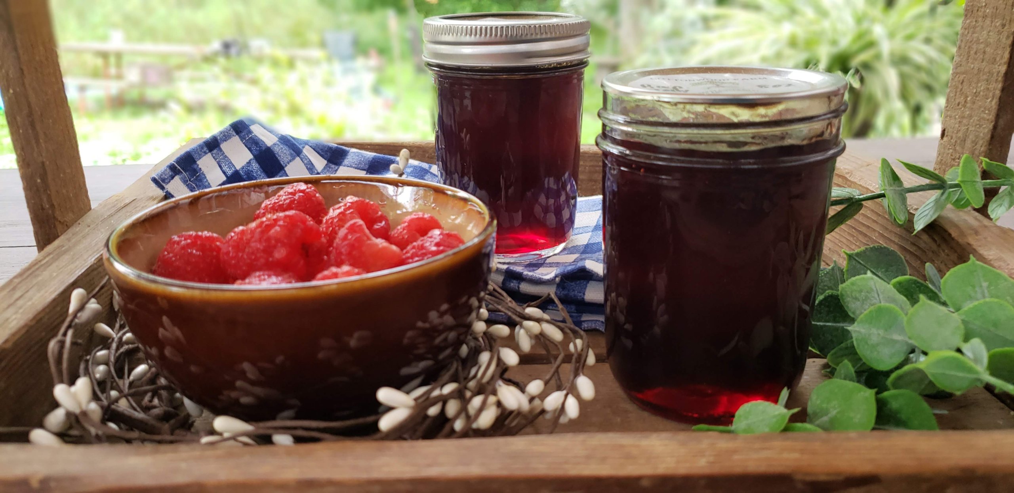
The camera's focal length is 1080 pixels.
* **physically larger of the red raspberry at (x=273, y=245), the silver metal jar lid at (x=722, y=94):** silver metal jar lid
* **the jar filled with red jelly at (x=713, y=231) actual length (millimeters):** 100
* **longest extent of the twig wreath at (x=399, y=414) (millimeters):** 165
